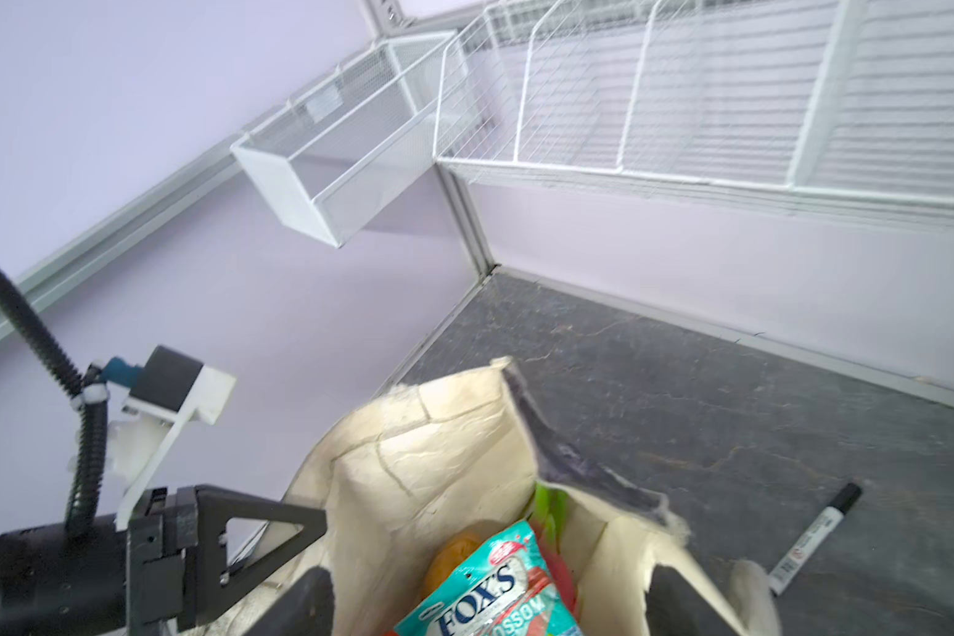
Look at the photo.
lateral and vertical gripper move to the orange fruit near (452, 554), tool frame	Left 2.9 centimeters, down 24.7 centimeters.
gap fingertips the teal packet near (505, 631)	27.4 centimeters.
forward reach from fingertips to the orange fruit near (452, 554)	20.9 centimeters.
